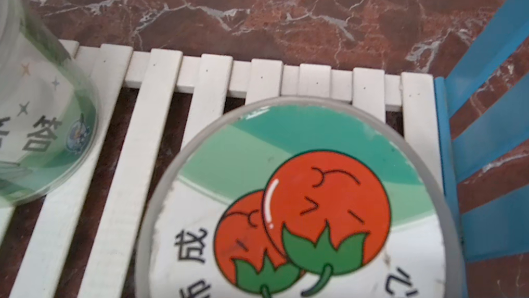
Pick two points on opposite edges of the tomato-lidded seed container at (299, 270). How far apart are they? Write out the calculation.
Real span ≈ 8.0 cm
Edges: (136, 261), (461, 261)
Apparent span = 461 - 136 = 325 px
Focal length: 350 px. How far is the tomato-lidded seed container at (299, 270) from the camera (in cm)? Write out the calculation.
Depth = focal length × real span / apparent span = 350 × 8.0 / 325 = 8.6 cm
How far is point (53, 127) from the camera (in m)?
0.159
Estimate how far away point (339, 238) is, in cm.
8.9
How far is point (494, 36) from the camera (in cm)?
16.5
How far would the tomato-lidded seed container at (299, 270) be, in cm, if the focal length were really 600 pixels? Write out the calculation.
Depth = focal length × real span / apparent span = 600 × 8.0 / 325 = 14.8 cm
